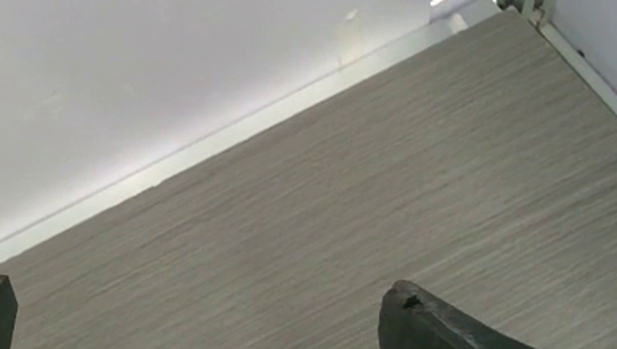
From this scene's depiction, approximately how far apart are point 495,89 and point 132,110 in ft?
0.815

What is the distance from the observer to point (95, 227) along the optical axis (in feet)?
1.605

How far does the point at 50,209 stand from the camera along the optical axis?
0.500 m

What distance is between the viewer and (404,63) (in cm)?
52.0

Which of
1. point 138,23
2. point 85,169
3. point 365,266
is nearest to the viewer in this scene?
point 138,23

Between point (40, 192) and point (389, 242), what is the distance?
252 millimetres

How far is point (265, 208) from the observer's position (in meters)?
0.479

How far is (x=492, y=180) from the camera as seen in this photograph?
467mm

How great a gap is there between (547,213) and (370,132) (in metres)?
0.124

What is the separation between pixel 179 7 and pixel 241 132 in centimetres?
11.8

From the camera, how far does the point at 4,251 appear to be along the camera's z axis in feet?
1.612

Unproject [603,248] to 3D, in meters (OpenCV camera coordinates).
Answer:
(0.172, 0.044, 0.437)

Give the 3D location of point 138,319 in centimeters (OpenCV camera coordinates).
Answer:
(-11.3, 9.7, 45.1)

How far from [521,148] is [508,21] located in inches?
4.11

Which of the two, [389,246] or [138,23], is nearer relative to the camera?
[138,23]

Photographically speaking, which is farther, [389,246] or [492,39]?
[492,39]

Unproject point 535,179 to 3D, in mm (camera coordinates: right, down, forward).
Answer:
(141, 4, 463)

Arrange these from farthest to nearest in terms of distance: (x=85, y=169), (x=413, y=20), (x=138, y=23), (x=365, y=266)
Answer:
(x=413, y=20), (x=85, y=169), (x=365, y=266), (x=138, y=23)

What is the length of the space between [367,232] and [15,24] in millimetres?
250

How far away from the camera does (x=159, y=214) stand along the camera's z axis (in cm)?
48.7

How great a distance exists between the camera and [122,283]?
465 millimetres

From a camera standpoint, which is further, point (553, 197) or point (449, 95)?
point (449, 95)

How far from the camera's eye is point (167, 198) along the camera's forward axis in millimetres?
493
